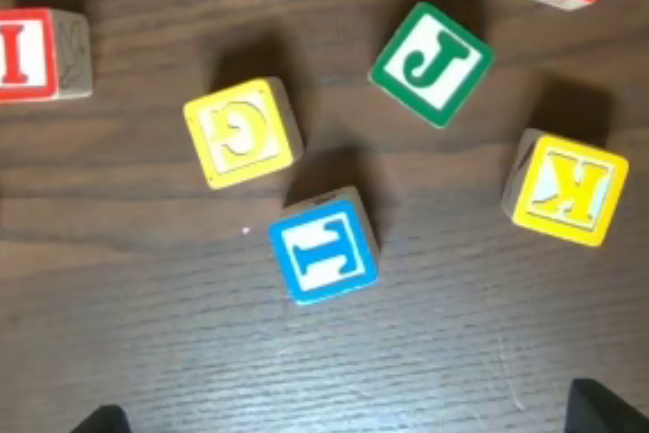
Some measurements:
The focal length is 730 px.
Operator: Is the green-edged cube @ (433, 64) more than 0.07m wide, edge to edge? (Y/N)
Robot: N
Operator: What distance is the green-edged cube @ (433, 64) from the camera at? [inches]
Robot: 9.2in
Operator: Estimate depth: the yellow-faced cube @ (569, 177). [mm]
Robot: 234mm
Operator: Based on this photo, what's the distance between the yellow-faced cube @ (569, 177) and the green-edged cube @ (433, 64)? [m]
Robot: 0.056m
